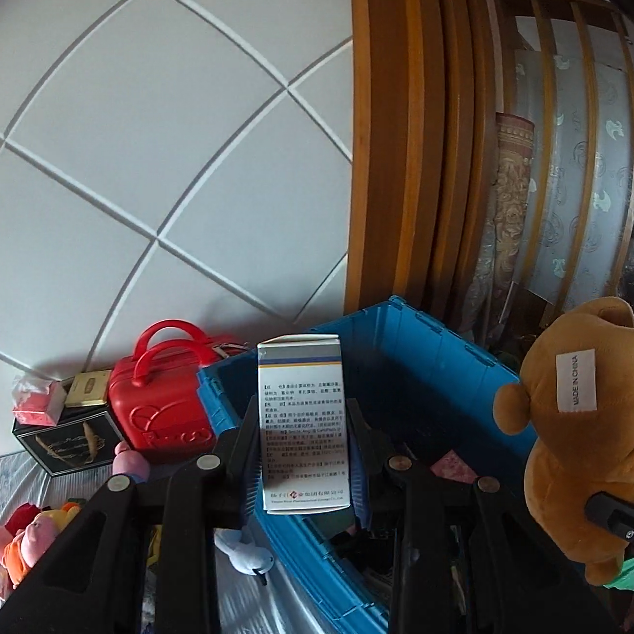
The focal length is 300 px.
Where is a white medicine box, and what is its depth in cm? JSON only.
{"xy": [302, 424], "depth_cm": 10.2}
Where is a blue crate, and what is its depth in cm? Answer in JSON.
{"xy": [405, 341], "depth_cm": 58.8}
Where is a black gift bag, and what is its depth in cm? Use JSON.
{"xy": [68, 444], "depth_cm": 48.3}
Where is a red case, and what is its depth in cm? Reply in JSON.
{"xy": [160, 405], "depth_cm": 49.6}
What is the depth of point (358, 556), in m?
0.338
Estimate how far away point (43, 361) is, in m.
0.506
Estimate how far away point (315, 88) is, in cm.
51.6
